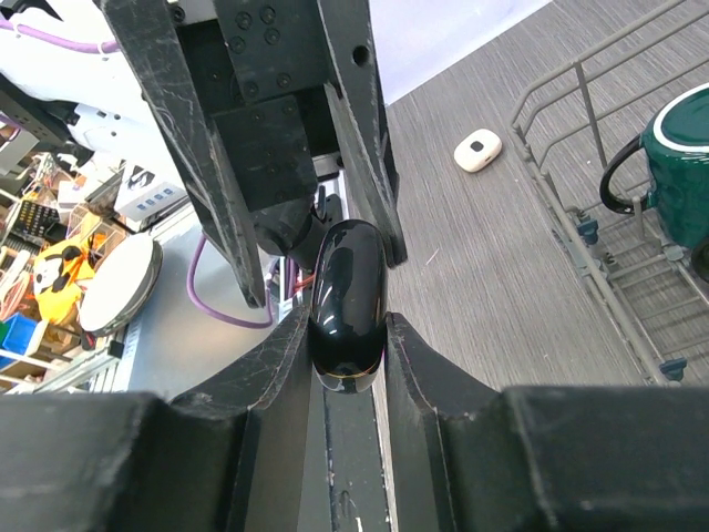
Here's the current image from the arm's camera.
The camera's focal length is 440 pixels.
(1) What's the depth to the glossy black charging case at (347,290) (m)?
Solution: It's 0.122 m away.
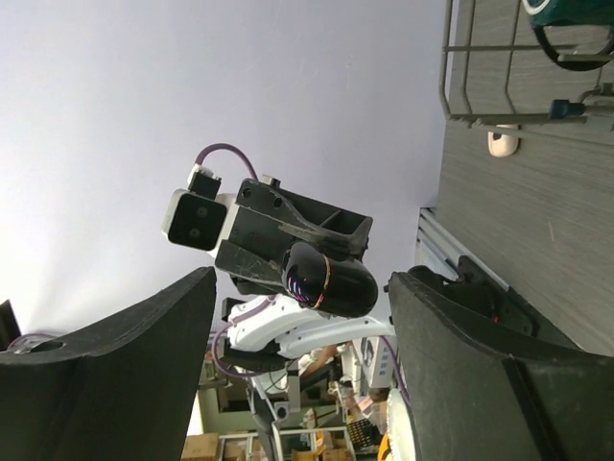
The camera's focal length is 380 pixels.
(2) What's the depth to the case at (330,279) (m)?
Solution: It's 0.158 m away.
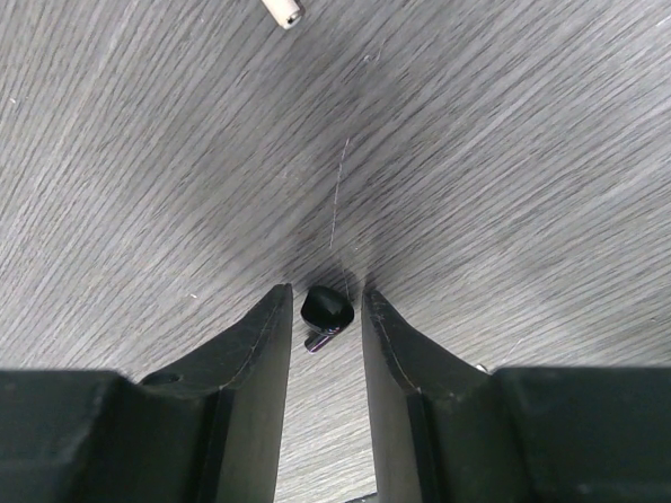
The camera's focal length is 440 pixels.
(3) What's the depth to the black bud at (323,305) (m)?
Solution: It's 0.148 m away.
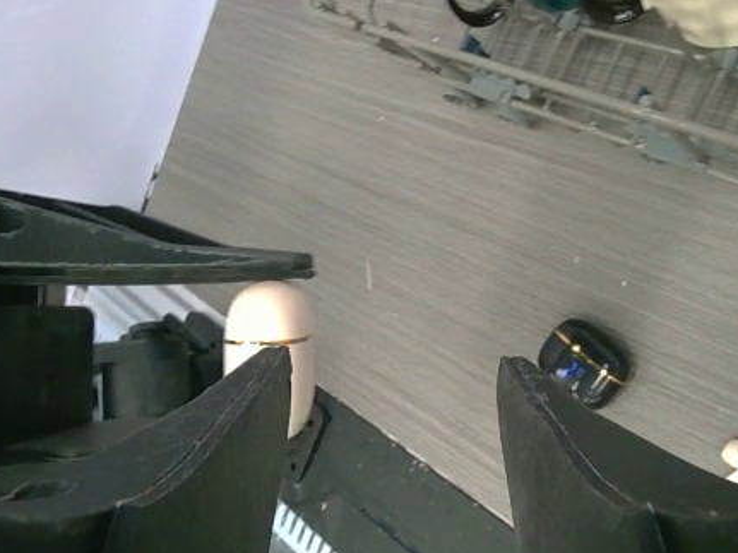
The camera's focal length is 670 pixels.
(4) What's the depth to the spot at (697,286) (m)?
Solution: It's 0.372 m away.
